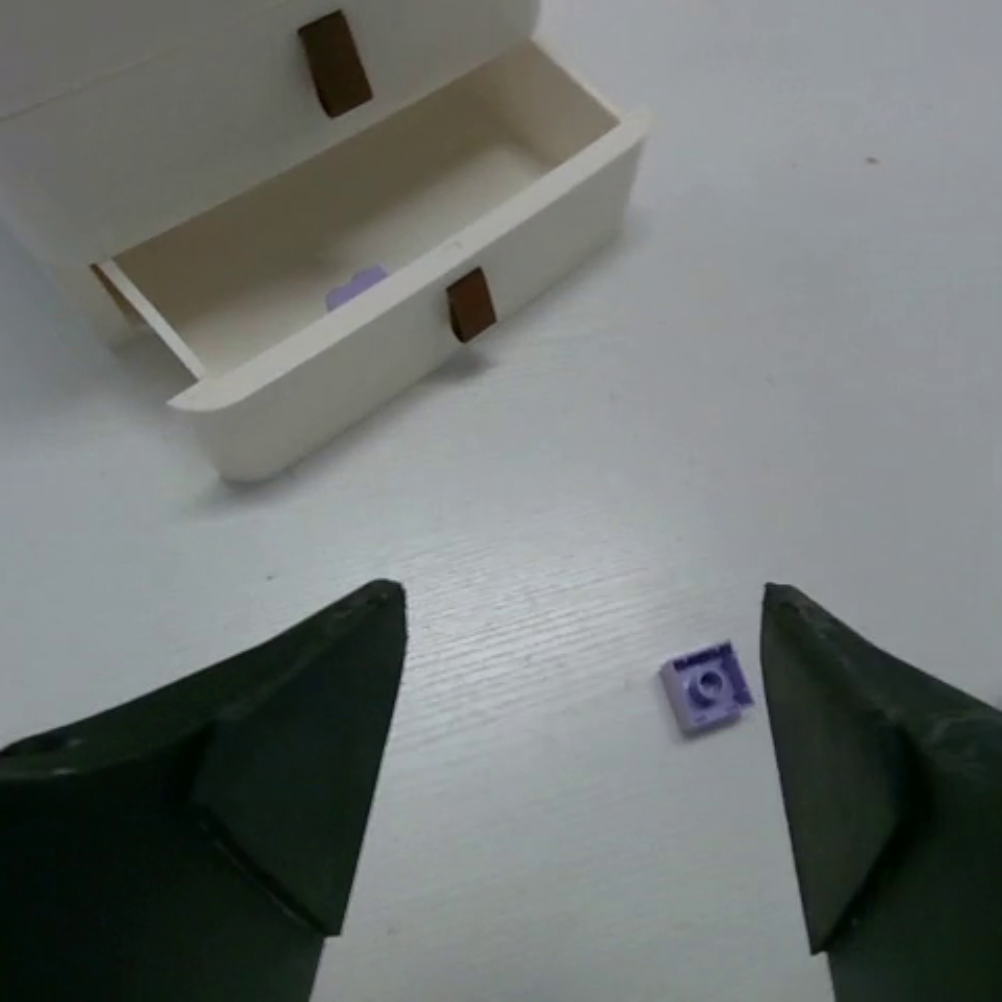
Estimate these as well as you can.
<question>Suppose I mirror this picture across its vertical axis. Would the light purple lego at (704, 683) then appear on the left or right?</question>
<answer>left</answer>
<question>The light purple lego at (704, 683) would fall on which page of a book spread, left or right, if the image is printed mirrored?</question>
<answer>left</answer>
